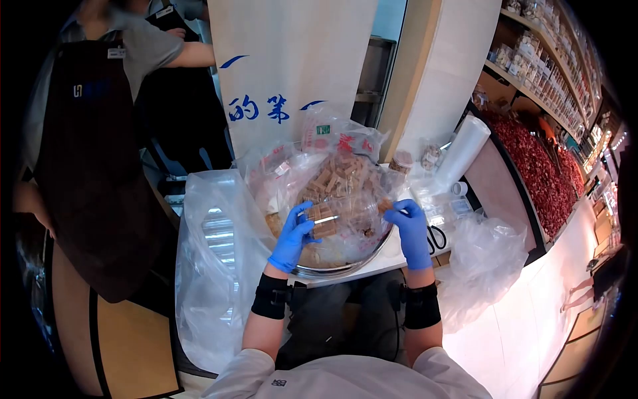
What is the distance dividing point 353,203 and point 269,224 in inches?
10.14

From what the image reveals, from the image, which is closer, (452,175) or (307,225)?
(307,225)

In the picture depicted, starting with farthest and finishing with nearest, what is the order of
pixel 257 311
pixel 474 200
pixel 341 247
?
pixel 474 200, pixel 341 247, pixel 257 311

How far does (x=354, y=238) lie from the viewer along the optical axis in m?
0.552

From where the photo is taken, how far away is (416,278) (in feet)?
1.150

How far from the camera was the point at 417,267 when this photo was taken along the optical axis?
0.350 meters

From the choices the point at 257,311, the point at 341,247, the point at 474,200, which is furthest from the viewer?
the point at 474,200

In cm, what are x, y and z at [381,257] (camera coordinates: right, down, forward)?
(16.9, 17.3, 55.6)

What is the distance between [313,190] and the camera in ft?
1.883

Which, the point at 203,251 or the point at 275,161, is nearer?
the point at 203,251

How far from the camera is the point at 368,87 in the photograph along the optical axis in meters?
0.775

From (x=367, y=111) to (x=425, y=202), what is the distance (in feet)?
1.514

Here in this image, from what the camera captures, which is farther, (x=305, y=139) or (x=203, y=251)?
(x=305, y=139)

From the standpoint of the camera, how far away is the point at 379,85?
0.719 metres

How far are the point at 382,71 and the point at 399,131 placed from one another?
26.8 centimetres

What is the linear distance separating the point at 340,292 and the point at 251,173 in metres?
0.447

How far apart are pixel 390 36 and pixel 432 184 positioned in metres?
0.613

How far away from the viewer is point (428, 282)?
34.2cm

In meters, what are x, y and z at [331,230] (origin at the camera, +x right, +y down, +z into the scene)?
(0.018, 0.070, 0.435)

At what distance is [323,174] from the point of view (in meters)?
0.589

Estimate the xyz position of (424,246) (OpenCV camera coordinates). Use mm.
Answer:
(197, 94, 354)

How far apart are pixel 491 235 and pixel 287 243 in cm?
55.0

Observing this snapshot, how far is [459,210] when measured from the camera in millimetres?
657
